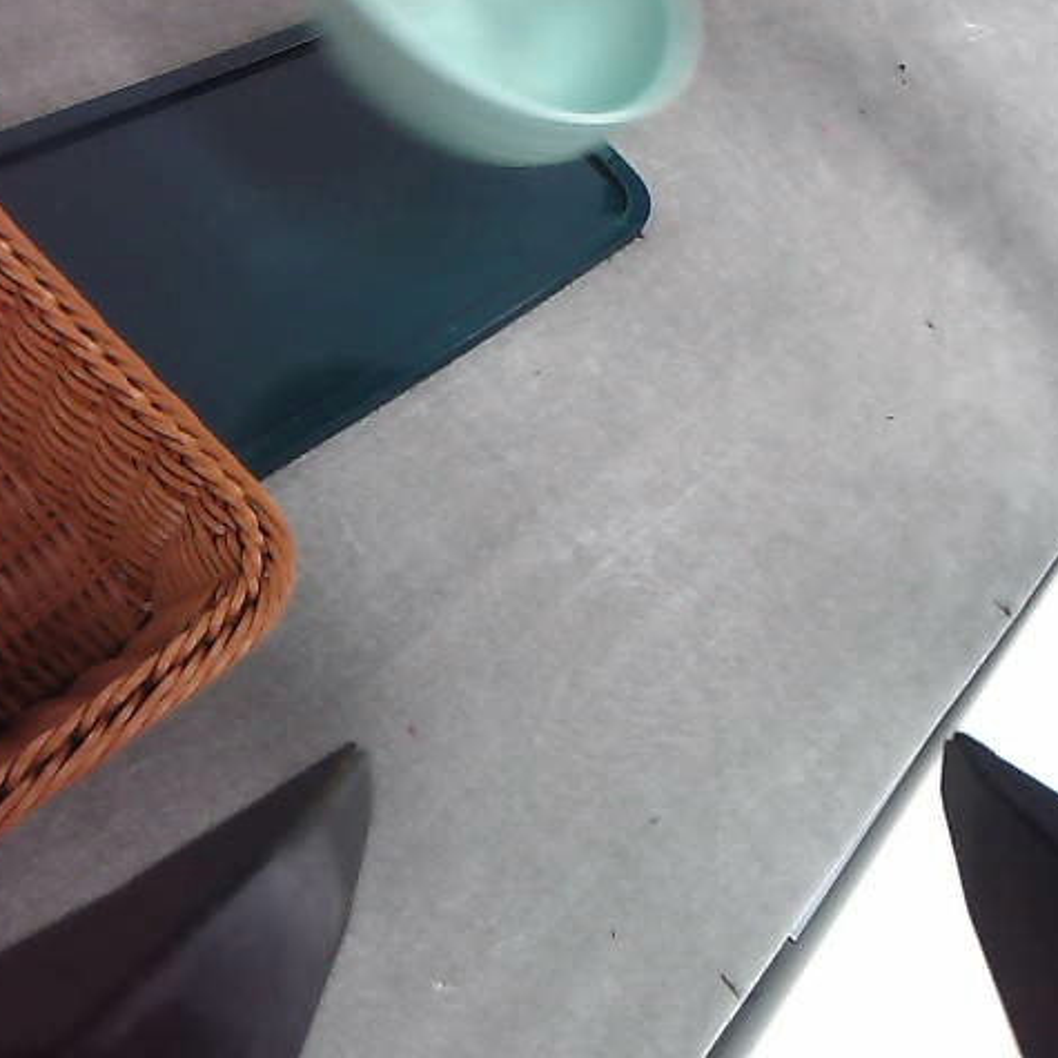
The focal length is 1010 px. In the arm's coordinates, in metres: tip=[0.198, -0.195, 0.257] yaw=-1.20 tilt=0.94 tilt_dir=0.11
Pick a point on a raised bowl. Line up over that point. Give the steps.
Raised bowl: pixel (522, 65)
Going straight down, the gripper lands at: (420, 988)
Offset right in the picture ~ -0.009 m (measured parallel to the ground, though from here the point appears right of the landing spot)
Offset up in the picture ~ 0.314 m
Picture right, in the arm's axes = (cos(yaw), sin(yaw)) = (cos(-1.20), sin(-1.20)) = (0.362, -0.932)
Picture up, in the arm's axes = (-sin(yaw), cos(yaw)) = (0.932, 0.362)
Move = offset right * picture right + offset up * picture up = -0.009 * (0.362, -0.932) + 0.314 * (0.932, 0.362) = (0.289, 0.122) m
Target = tip + move = (0.198, -0.195) + (0.289, 0.122) = (0.487, -0.073) m
Distance to move = sqrt(0.289**2 + 0.122**2) = 0.314 m
Lined up before the move (within 0.02 m)? 0.314 >= 0.02, so no
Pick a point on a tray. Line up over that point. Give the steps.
Tray: pixel (268, 259)
Going straight down, the gripper lands at: (420, 988)
Offset right in the picture ~ -0.091 m
Offset up in the picture ~ 0.257 m
Picture right, in the arm's axes = (cos(yaw), sin(yaw)) = (cos(-1.20), sin(-1.20)) = (0.362, -0.932)
Picture up, in the arm's axes = (-sin(yaw), cos(yaw)) = (0.932, 0.362)
Move = offset right * picture right + offset up * picture up = -0.091 * (0.362, -0.932) + 0.257 * (0.932, 0.362) = (0.207, 0.178) m
Target = tip + move = (0.198, -0.195) + (0.207, 0.178) = (0.405, -0.017) m
Distance to move = sqrt(0.207**2 + 0.178**2) = 0.273 m
Lined up before the move (within 0.02 m)? 0.273 >= 0.02, so no
